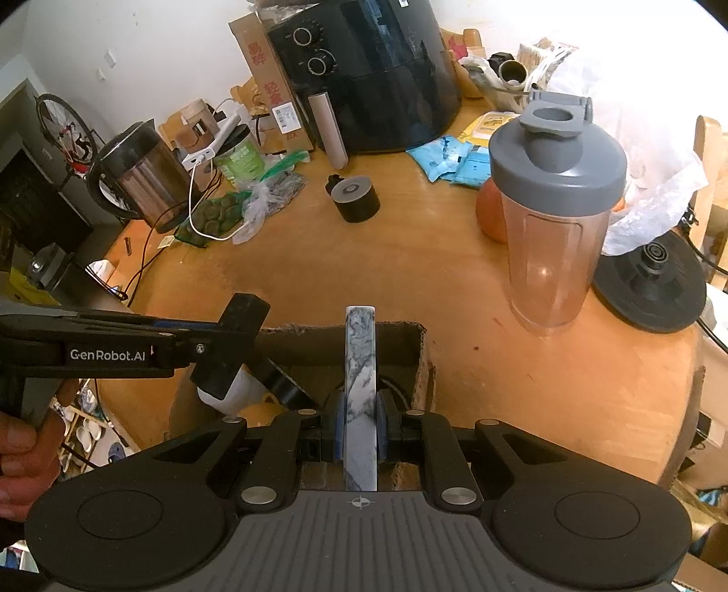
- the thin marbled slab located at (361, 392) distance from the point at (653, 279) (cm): 31
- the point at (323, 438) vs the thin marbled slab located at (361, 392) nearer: point at (323, 438)
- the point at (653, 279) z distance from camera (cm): 24
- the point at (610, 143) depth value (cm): 14
